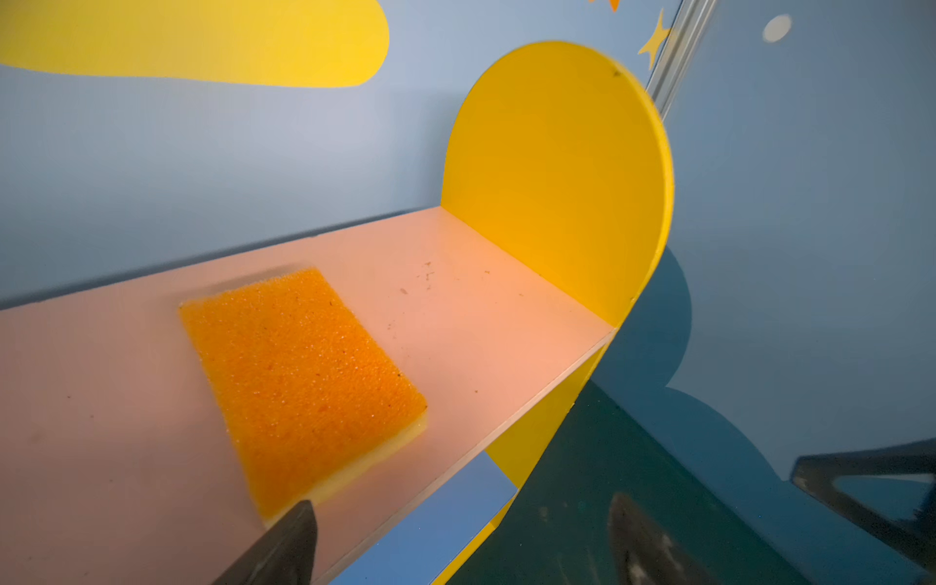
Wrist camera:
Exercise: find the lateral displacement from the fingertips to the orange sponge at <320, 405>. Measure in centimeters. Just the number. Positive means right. -6.0
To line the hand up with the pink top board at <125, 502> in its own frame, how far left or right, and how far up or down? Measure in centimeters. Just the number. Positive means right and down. [-12.3, 2.1]
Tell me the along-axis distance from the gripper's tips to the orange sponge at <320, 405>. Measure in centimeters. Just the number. 5.2
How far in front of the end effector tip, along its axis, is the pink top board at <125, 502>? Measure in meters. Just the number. 0.021
